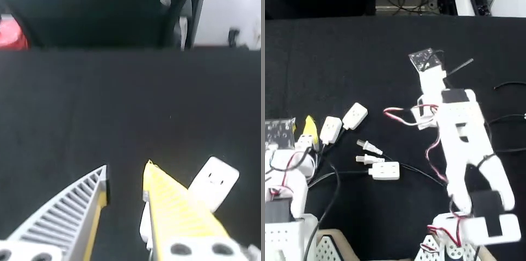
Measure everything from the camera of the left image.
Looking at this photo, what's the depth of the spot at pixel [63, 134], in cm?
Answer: Roughly 29.3 cm.
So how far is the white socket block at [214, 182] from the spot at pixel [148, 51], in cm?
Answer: About 26.9 cm, straight-line.
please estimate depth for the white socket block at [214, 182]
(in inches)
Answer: Around 9.1 in.
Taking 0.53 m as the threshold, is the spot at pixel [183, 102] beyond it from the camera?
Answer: no
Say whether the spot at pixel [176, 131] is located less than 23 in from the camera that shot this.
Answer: yes
